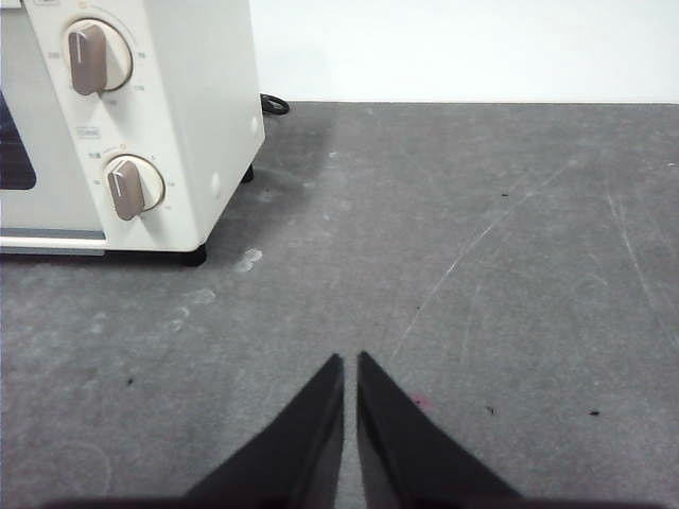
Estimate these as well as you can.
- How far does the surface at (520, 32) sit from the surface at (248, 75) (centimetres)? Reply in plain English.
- A string stretched from the surface at (248, 75) to the surface at (520, 32) would measure 40.8 cm.
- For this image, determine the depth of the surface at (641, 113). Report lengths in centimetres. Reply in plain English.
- The surface at (641, 113) appears at a camera distance of 65.6 cm.
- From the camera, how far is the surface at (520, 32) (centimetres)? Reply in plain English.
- The camera is separated from the surface at (520, 32) by 63.8 cm.
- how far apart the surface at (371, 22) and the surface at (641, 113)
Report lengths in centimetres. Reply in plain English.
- The surface at (641, 113) lies at a distance from the surface at (371, 22) of about 38.7 cm.
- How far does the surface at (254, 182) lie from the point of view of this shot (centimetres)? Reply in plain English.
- From the look of it, the surface at (254, 182) is 47.9 cm from the camera.
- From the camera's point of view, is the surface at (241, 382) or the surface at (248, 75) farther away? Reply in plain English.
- For the surface at (248, 75) versus the surface at (241, 382), the deeper object is the surface at (248, 75).
